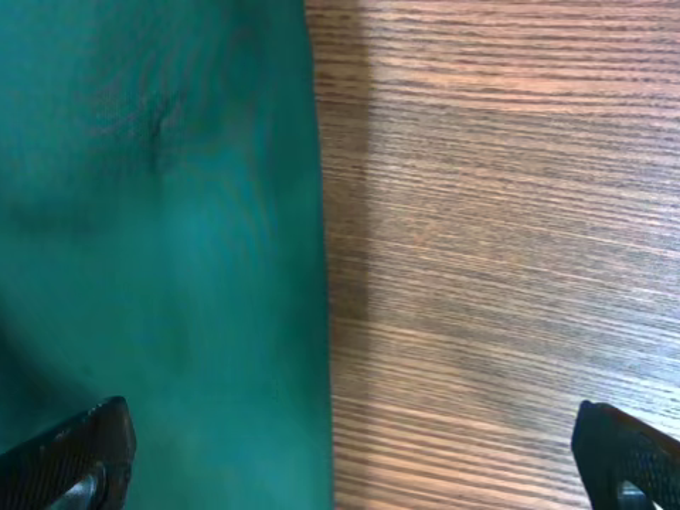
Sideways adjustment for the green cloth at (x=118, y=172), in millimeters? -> left by 92 millimeters
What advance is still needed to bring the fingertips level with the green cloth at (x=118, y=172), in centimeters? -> 9.5 centimeters
